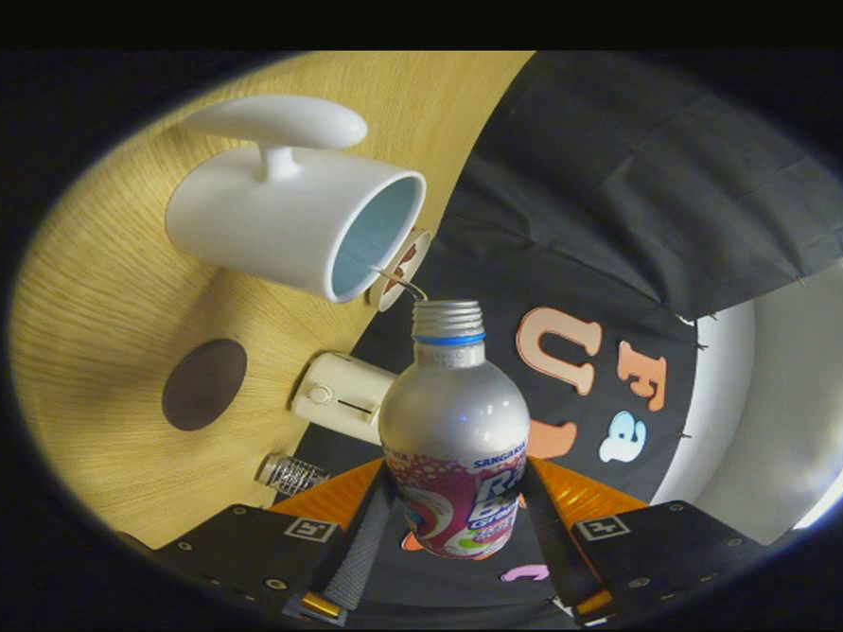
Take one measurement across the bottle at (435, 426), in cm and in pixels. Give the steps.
Real size ≈ 5.8 cm
Edge pixels: (379, 420), (527, 436)
Size in pixels = √((527 − 379)² + (436 − 420)²) = 149 px
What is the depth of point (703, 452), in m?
1.406
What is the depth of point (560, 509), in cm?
9.1
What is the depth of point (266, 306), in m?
0.243
